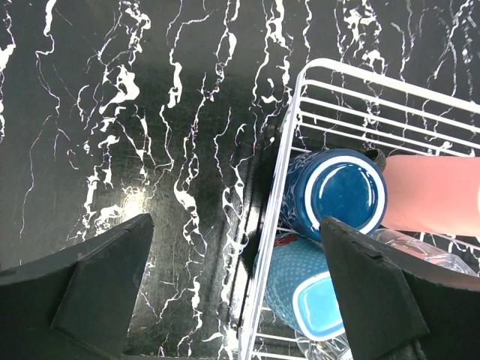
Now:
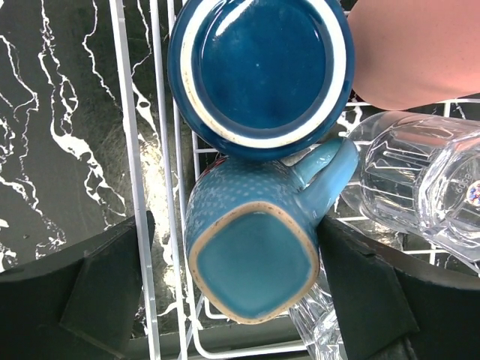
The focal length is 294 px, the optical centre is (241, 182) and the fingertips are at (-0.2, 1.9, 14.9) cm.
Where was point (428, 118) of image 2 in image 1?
[413, 240]
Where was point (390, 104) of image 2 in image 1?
[391, 225]
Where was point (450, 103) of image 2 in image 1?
[425, 232]
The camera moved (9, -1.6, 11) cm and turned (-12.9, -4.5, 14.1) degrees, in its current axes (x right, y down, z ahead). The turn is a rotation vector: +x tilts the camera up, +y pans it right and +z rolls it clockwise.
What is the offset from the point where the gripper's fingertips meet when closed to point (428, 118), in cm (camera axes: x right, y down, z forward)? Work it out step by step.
Same point in image 1: (413, 240)
Lens distortion: small, but the point shifts too little to triangulate reliably
Depth ≈ 17.1 cm
Right of the camera ≈ 11.1 cm
Down from the camera ≈ -3.8 cm
Offset = (right, down, depth) - fingertips = (11.1, -3.8, 17.1) - (-0.2, 1.9, 14.9) = (11.3, -5.7, 2.2) cm
Would the fingertips close on that exact spot? no
